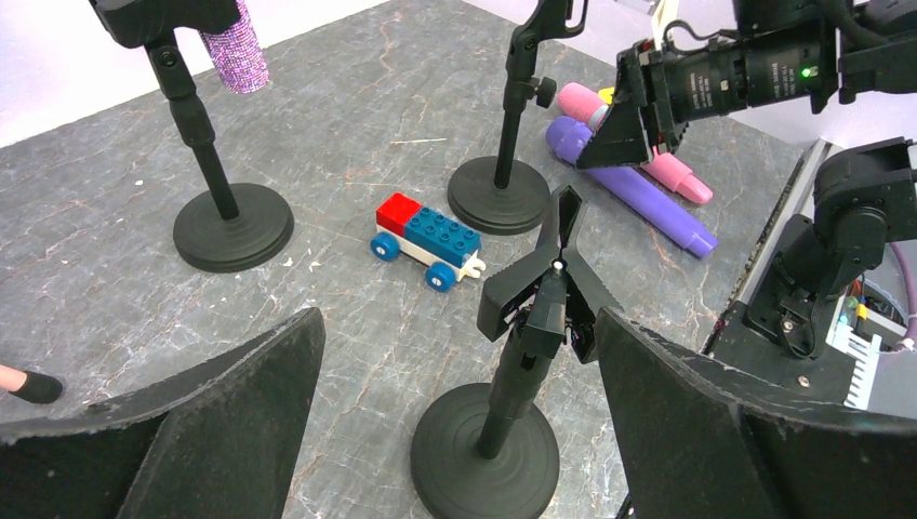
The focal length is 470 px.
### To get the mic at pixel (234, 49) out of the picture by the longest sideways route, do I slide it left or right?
right

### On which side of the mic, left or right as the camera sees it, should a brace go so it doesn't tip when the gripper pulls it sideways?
right

